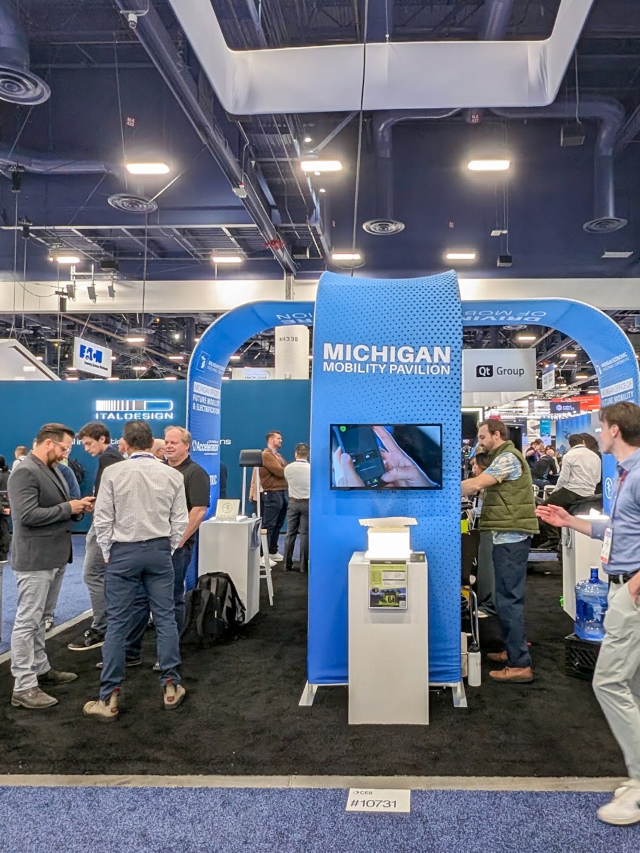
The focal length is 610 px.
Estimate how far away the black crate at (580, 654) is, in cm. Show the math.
Opposite edges: (583, 639), (573, 677)
Physical span ≈ 26.0 cm
Span in the image = sqrt((583 - 573)^2 + (677 - 639)^2) = 39 px
Distance = focal length * physical span / span in the image = 610 * 26.0 / 39 = 406.7 cm
